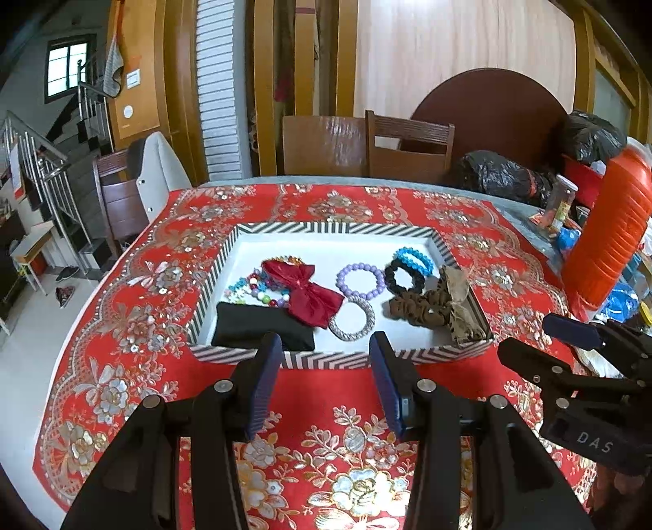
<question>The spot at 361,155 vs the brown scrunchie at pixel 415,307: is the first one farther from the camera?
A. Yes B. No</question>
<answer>A.</answer>
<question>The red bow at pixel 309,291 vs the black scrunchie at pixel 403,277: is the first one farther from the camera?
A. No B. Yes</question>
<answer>A.</answer>
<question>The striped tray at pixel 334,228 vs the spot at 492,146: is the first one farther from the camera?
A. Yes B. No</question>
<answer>B.</answer>
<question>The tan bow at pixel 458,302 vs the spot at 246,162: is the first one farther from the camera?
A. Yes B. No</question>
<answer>B.</answer>
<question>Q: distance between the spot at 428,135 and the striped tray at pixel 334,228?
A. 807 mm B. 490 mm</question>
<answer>A.</answer>
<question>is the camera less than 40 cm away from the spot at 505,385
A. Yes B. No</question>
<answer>A.</answer>
